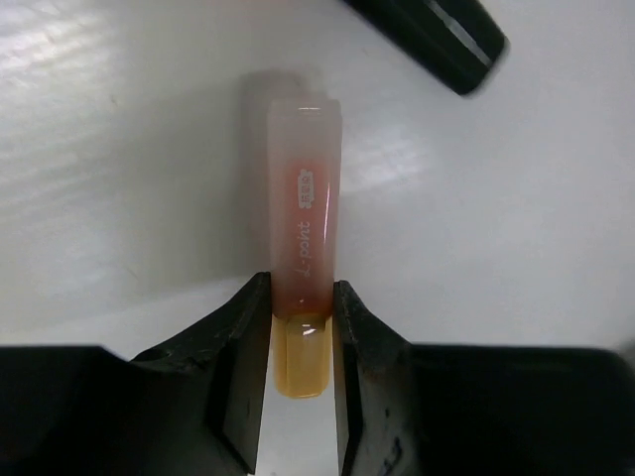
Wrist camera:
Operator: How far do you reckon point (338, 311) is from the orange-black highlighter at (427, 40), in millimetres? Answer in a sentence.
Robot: The vector from point (338, 311) to the orange-black highlighter at (427, 40) has a length of 85 millimetres.
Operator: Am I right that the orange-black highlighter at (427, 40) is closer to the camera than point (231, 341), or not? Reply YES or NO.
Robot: NO.
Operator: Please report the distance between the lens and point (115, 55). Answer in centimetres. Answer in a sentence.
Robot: The distance from the camera to point (115, 55) is 10.5 centimetres.
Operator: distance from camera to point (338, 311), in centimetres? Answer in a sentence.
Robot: Point (338, 311) sits 11.0 centimetres from the camera.
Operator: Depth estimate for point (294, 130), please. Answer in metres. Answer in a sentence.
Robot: From where the picture was taken, point (294, 130) is about 0.113 metres away.
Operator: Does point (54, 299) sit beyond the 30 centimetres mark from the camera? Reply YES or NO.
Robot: NO.
